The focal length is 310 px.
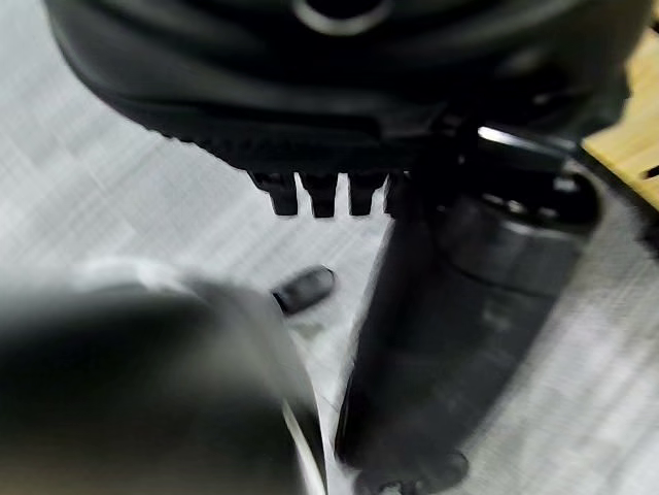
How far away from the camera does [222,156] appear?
0.219 ft

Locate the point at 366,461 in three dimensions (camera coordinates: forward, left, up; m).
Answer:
(0.082, -0.005, -0.052)

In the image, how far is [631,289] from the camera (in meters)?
0.597

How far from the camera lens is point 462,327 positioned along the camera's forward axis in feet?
0.192

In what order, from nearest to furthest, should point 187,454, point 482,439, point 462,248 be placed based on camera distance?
point 462,248 → point 187,454 → point 482,439

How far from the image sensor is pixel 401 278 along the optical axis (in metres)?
0.063

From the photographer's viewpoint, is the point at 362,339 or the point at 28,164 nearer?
the point at 362,339

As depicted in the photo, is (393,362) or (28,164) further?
(28,164)

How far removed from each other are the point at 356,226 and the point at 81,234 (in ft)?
1.755

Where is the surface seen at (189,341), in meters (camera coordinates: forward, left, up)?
(0.142, 0.070, -0.036)

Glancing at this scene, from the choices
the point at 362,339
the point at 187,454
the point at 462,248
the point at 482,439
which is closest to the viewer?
the point at 462,248

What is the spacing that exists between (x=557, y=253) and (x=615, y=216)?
75.6cm

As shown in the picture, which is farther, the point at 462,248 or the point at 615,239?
the point at 615,239

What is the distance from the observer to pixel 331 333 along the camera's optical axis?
1.900 feet

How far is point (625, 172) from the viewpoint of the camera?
1.721 ft

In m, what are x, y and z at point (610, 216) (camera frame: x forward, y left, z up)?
(0.612, -0.514, 0.088)

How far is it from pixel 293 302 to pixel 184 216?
28.1 centimetres

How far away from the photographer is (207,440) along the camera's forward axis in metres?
0.105

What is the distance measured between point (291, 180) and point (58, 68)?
0.894 m

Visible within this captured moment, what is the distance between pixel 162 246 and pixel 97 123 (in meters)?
0.308

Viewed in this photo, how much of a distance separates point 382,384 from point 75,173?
0.811 meters

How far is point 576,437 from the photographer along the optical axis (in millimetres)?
575

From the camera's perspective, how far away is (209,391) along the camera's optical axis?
12.2 centimetres
